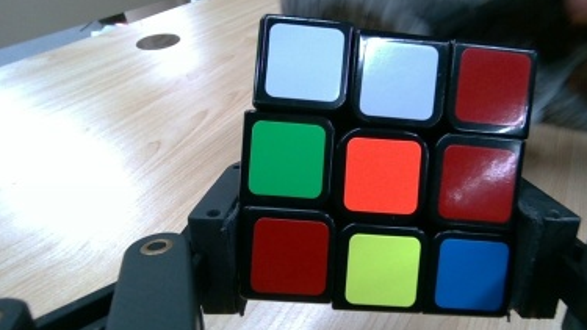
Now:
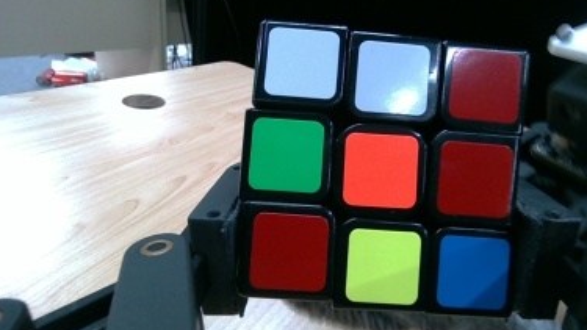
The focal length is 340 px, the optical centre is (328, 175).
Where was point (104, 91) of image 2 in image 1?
[117, 38]
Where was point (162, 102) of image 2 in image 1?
[177, 39]
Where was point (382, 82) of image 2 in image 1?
moved
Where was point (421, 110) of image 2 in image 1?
moved
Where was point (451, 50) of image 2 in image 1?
moved
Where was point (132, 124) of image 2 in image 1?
[148, 66]
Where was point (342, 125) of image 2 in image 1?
moved
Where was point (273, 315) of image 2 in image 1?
hidden
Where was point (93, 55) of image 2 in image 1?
[124, 18]
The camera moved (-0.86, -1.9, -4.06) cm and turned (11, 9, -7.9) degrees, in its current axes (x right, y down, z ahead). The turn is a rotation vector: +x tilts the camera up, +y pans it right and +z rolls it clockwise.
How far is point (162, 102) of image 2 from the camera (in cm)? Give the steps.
In image 1: (177, 39)
Lens distortion: small
Corrected for the turn = (177, 39) rotated by (-11, -9, 7.9) degrees = (137, 79)
Disparity in x = 137 - 162 = -25 px
Pixels from centre = 137 - 328 = -191 px
Depth = (focal length · move right - pixels from centre · move ahead) / disparity = (340 · (-0.86) - (-191) · (-4.06)) / (-25) = (-292.4 - 775.46) / (-25) = -1067.86 / (-25) = 42.7 cm
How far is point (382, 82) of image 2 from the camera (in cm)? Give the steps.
In image 1: it moved, so can't triangulate
Depth by eye ≈ 7.8 cm
